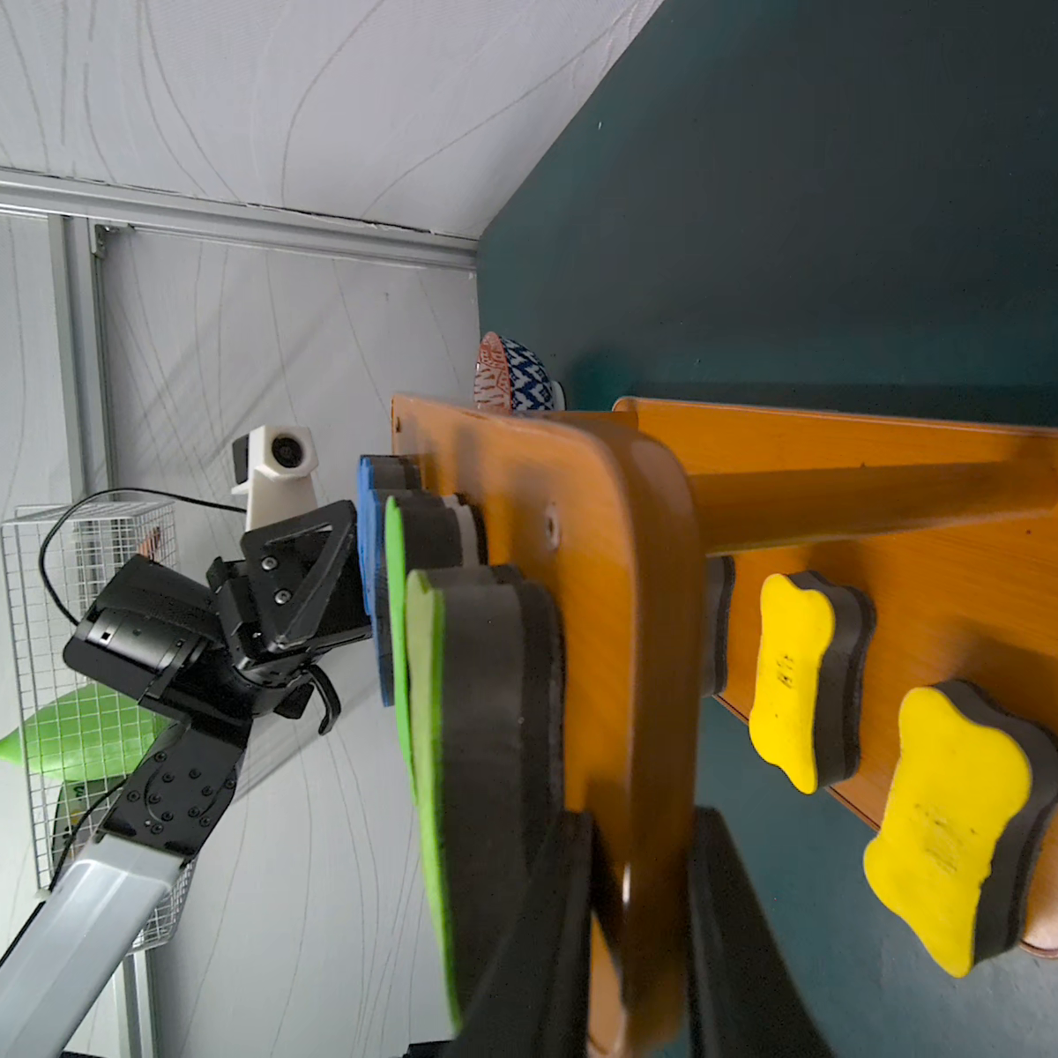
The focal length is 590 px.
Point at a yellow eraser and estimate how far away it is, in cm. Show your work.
Pixel: (979, 787)
Edge pixels: (919, 939), (998, 708)
Size in the image = sqrt((998 - 919)^2 + (939 - 708)^2) = 244 px
Actual size: about 6.3 cm
Distance = focal length * actual size / size in the image = 590 * 6.3 / 244 = 15.2 cm
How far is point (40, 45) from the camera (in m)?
0.399
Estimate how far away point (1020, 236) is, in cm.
17.0
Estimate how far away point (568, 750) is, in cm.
9.3
